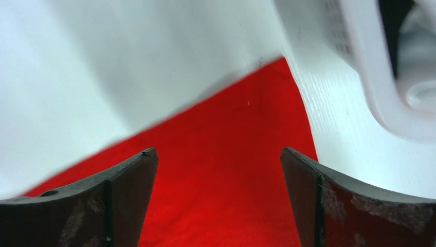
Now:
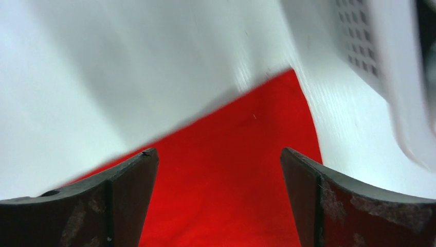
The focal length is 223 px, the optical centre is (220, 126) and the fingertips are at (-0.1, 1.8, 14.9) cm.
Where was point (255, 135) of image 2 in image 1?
[251, 121]
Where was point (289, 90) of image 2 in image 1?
[281, 78]
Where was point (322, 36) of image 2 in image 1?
[313, 29]
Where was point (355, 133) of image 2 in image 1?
[347, 121]
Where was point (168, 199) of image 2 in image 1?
[166, 184]
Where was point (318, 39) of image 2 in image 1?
[309, 32]
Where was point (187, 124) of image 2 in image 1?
[186, 109]
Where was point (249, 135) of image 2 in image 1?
[245, 120]
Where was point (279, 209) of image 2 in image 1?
[274, 196]
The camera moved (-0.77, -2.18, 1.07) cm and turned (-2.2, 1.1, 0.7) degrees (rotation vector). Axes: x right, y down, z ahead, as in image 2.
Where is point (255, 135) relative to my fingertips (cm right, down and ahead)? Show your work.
Same point in image 1: (251, 121)
Lens distortion: small
Corrected for the turn = (251, 121) rotated by (2.2, -1.1, -0.7) degrees = (247, 112)
Shift in y = 112 − 135 = -23 px
Pixels from centre = 112 − 126 = -14 px
Depth = (focal length × move down − pixels from centre × move ahead) ÷ shift = (223 × (-2.18) − (-14) × 1.07) ÷ (-23) = (-486.14 − (-14.98)) ÷ (-23) = -471.16 ÷ (-23) = 20.5 cm
Right of the camera = (x − centre x) × depth ÷ focal length = (255 − 220) × 20.5 ÷ 223 = 3.2 cm
Down from the camera = (y − centre y) × depth ÷ focal length = (135 − 126) × 20.5 ÷ 223 = 0.8 cm
From the fingertips = (right, down, depth) − fingertips = (3.2, 0.8, 20.5) − (-0.1, 1.8, 14.9) = (3.3, -1.0, 5.6) cm
Would closing now pinch that exact spot? no
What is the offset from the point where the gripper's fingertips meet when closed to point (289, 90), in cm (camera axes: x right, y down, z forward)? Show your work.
Same point in image 1: (281, 78)
Lens distortion: small
Corrected for the turn = (281, 78) rotated by (2.2, -1.1, -0.7) degrees = (276, 69)
Shift in y = 69 − 90 = -21 px
Pixels from centre = 69 − 126 = -57 px
Depth = (focal length × move down − pixels from centre × move ahead) ÷ shift = (223 × (-2.18) − (-57) × 1.07) ÷ (-21) = (-486.14 − (-60.99)) ÷ (-21) = -425.15 ÷ (-21) = 20.2 cm
Right of the camera = (x − centre x) × depth ÷ focal length = (289 − 220) × 20.2 ÷ 223 = 6.3 cm
Down from the camera = (y − centre y) × depth ÷ focal length = (90 − 126) × 20.2 ÷ 223 = -3.3 cm
From the fingertips = (right, down, depth) − fingertips = (6.3, -3.3, 20.2) − (-0.1, 1.8, 14.9) = (6.4, -5.1, 5.3) cm
Would closing now pinch that exact spot? no
